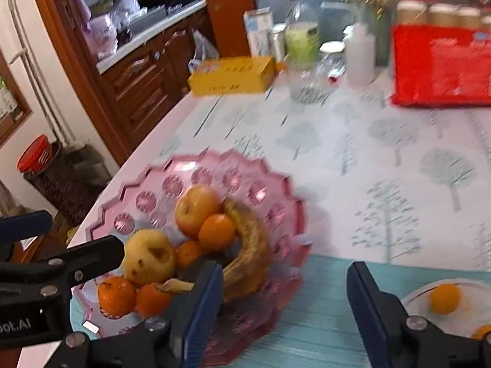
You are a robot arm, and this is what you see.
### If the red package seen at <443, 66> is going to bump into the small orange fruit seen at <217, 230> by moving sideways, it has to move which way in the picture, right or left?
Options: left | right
left

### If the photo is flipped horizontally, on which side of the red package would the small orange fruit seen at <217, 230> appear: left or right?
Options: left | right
right

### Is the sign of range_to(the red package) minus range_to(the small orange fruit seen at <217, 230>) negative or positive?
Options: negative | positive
positive

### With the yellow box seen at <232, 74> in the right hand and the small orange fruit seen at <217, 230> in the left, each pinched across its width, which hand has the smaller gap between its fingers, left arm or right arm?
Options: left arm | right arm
left arm

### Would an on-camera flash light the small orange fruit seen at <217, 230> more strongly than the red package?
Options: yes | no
yes

